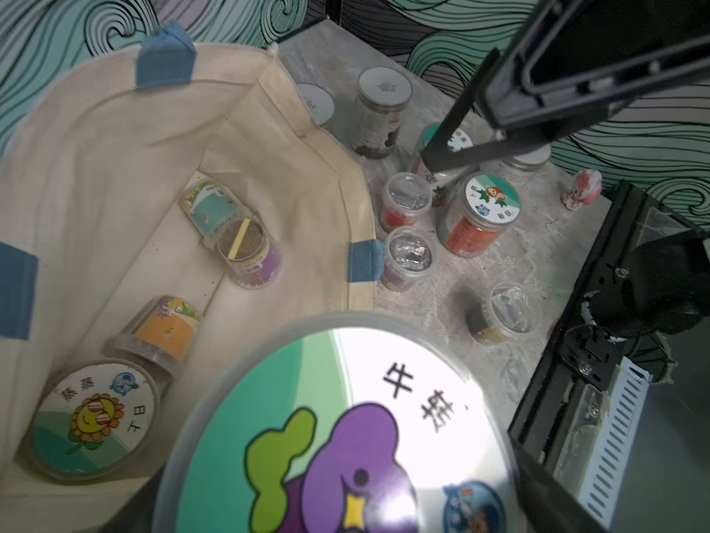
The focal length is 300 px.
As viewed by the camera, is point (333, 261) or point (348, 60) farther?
point (348, 60)

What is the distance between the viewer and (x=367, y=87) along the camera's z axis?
0.450 metres

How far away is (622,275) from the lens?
0.485 m

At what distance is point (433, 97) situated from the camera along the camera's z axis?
2.074ft

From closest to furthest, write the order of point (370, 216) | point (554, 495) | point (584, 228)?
1. point (554, 495)
2. point (370, 216)
3. point (584, 228)

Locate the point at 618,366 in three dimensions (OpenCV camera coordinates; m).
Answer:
(0.358, 0.127, 0.415)

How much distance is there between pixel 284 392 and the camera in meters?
0.069

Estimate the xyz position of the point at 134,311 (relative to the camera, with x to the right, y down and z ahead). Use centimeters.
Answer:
(-26.3, 5.0, 34.5)

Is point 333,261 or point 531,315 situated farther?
point 531,315

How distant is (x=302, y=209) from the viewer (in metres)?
0.360

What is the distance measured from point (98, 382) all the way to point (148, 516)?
0.245m

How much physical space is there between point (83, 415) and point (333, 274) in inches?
9.58

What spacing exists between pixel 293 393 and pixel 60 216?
189 millimetres

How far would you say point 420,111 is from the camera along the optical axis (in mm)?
605

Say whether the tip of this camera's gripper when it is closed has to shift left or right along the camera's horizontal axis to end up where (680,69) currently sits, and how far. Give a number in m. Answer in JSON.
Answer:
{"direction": "right", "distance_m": 0.099}

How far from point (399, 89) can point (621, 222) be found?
0.454m

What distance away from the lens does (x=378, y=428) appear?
70 millimetres

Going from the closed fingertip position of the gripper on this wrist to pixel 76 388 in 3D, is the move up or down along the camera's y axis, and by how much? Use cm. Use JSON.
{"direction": "down", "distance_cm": 3.9}

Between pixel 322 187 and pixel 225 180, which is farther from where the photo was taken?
pixel 225 180

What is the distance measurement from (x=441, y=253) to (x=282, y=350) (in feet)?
1.366

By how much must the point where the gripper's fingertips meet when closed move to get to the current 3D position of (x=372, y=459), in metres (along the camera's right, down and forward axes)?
(0.007, -0.011, -0.027)

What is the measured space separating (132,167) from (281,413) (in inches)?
11.29

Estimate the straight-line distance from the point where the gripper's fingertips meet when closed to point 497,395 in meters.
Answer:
0.349

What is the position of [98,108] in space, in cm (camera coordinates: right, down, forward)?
(-15.4, -8.9, 17.4)

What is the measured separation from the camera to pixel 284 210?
0.376 m

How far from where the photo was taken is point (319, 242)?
1.161ft

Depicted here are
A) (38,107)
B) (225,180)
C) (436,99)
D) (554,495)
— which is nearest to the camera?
(554,495)
